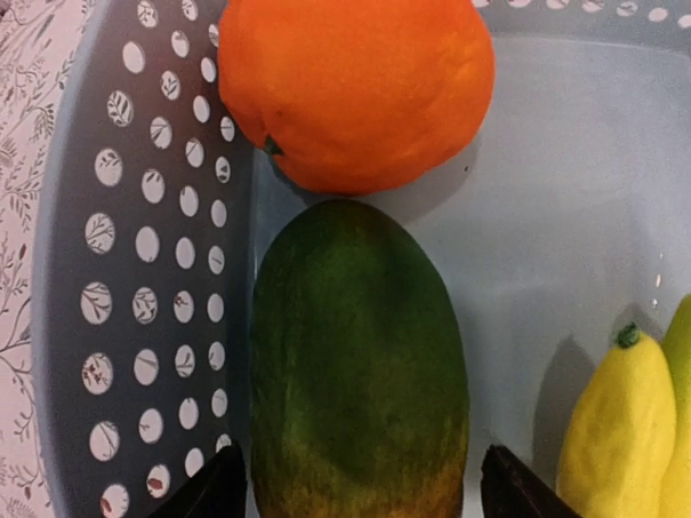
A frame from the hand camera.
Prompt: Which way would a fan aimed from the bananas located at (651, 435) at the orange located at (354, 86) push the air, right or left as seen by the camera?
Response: Left

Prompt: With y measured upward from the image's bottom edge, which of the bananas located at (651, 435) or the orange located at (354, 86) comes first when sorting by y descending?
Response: The orange

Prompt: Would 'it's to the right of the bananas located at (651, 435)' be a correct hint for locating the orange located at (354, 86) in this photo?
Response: No

